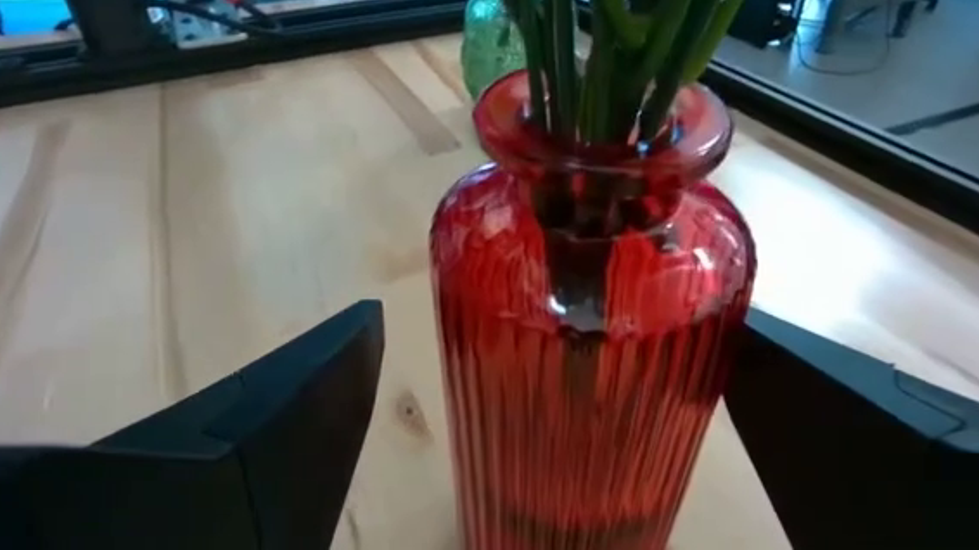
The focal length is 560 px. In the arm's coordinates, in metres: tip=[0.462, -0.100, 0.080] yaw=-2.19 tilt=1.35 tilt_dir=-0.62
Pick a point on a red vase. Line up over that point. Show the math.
Red vase: pixel (592, 253)
Going straight down, the gripper lands at: (547, 548)
Offset right in the picture ≈ 0.002 m
Offset up in the picture ≈ -0.016 m (measured parallel to the ground, though from here the point appears above the landing spot)
Picture right, in the arm's axes = (cos(yaw), sin(yaw)) = (cos(-2.19), sin(-2.19)) = (-0.580, -0.814)
Picture up, in the arm's axes = (-sin(yaw), cos(yaw)) = (0.814, -0.580)
Move = offset right * picture right + offset up * picture up = 0.002 * (-0.580, -0.814) + (-0.016) * (0.814, -0.580) = (-0.014, 0.008) m
New position = tip + move = (0.462, -0.100) + (-0.014, 0.008) = (0.448, -0.092) m
Distance to move = sqrt((-0.014)^2 + 0.008^2) = 0.016 m
Already lined up (within 0.02 m)? 0.016 < 0.02, so yes
